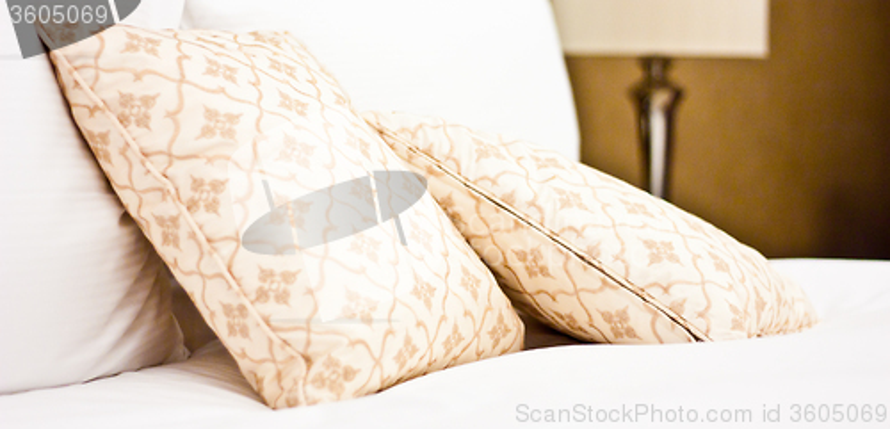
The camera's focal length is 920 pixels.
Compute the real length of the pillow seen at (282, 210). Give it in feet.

about 1.5 feet

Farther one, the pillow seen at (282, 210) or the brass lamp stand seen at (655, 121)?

the brass lamp stand

